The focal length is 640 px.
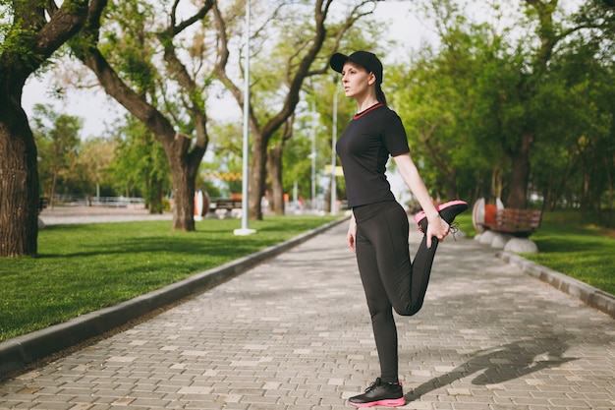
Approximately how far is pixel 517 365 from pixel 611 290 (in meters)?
3.88

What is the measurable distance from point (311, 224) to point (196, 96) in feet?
32.5

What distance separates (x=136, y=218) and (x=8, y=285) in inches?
982

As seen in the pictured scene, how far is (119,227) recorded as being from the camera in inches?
853

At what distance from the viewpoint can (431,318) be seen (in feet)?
22.3

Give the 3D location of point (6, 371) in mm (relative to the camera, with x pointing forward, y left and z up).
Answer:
(4355, 2041, -1126)

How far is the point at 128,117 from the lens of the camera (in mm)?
34312

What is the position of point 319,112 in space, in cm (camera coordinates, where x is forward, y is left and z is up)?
(4512, -86, 649)

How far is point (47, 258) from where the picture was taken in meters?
10.7

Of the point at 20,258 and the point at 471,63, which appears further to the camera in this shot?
the point at 471,63

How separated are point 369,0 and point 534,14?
5918mm

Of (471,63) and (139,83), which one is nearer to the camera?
(139,83)

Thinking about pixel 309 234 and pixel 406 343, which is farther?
pixel 309 234

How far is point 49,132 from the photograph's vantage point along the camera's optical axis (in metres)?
53.8

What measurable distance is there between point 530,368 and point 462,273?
643 cm

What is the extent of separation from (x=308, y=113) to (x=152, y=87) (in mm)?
27015

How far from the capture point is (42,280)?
7922mm

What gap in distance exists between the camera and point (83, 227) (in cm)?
2102

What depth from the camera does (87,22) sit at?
12695mm

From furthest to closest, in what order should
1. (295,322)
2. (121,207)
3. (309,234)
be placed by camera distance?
(121,207)
(309,234)
(295,322)

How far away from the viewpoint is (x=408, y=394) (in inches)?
157

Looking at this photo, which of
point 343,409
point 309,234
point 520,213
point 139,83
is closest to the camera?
point 343,409

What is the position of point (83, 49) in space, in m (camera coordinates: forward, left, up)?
(13.77, 4.79, 3.33)
